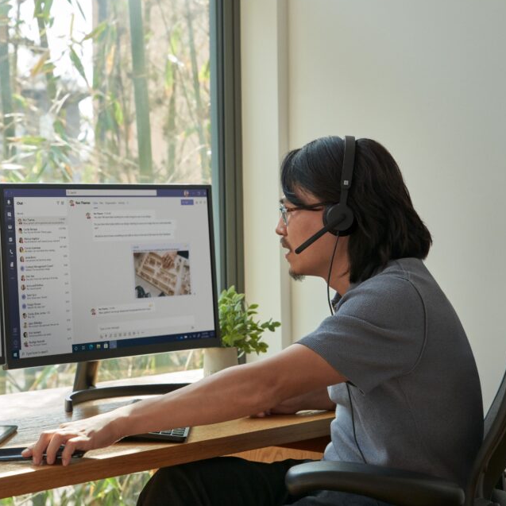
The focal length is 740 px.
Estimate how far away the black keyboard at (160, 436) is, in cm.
140.3
